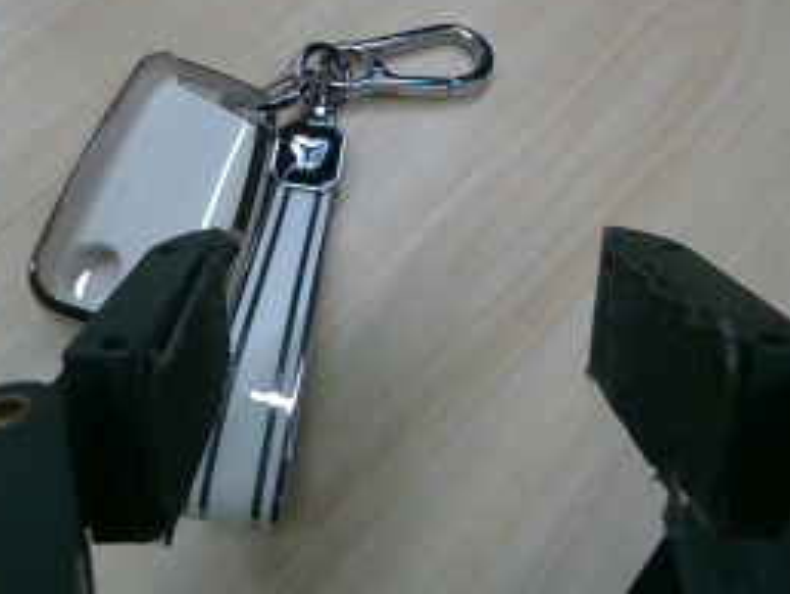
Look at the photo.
Question: Turning the photo upside down by spinning it 180 degrees, on which side would the keychain appear, right or left?
Answer: right

Question: Packing a shelf left to right in the order shown in the photo, does the keychain go in before or after the carabiner clip?
Answer: before

Question: If the items were listed from top to bottom as they appear in the image, would the keychain come before the carabiner clip?
Answer: no

Question: With scissors working up from the picture's bottom, which of the carabiner clip or the keychain do they reach first?
Answer: the keychain

